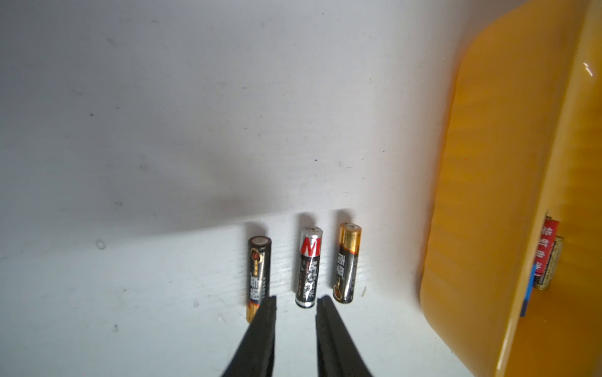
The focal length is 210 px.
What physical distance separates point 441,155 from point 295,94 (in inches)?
4.46

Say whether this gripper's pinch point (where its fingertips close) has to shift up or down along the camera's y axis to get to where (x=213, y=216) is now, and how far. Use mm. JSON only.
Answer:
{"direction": "up", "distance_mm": 33}

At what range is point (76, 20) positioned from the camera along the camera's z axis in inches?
3.72

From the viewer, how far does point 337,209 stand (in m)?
0.141

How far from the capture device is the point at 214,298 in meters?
0.131

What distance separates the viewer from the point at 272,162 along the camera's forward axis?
0.411 feet

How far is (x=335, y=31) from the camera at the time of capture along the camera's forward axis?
121 millimetres

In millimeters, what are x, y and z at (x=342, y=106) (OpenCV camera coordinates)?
(27, -45, 129)

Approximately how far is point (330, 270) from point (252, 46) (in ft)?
0.454

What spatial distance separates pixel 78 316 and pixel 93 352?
23mm

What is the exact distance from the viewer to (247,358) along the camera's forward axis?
62 mm

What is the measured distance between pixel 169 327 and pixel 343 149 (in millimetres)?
147

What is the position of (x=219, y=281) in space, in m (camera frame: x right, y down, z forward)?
(-0.049, 0.055, 0.130)

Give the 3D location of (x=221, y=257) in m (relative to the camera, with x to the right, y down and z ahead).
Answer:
(-0.047, 0.041, 0.128)

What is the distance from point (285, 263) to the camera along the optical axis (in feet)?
0.457

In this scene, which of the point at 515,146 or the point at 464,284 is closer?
the point at 515,146

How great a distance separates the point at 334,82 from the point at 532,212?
11.2 centimetres

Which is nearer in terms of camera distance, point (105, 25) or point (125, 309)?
point (105, 25)

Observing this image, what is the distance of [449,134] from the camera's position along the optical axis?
0.145m

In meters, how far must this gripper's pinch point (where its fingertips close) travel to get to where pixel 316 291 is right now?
0.059

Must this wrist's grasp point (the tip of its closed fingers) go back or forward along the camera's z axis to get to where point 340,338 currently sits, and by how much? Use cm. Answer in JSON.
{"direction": "back", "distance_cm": 2.6}

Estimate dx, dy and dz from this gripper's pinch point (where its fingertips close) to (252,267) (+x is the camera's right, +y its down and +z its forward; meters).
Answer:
(-0.026, -0.006, 0.026)

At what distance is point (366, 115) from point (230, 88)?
0.269 feet

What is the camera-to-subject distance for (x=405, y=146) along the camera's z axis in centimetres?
14.4

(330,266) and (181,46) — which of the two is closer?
(181,46)
